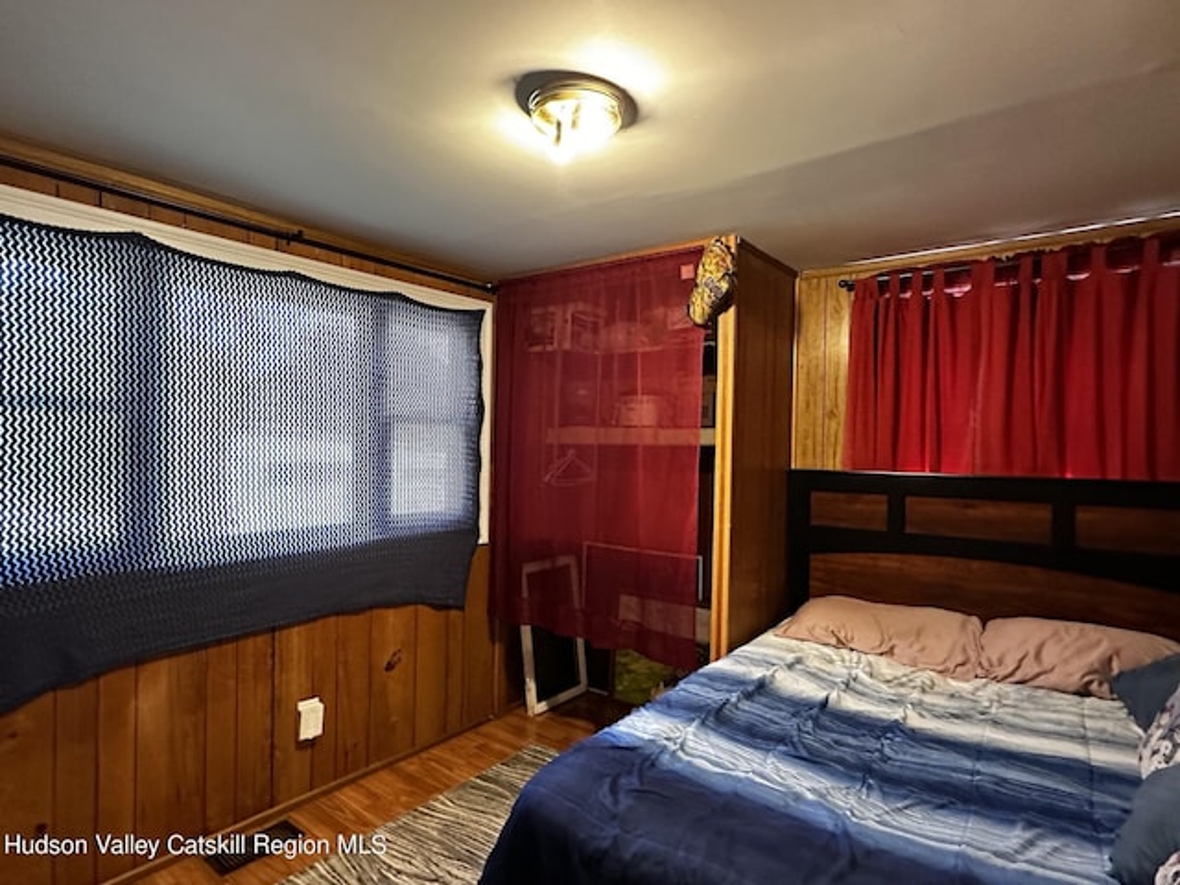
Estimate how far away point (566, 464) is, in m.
3.199
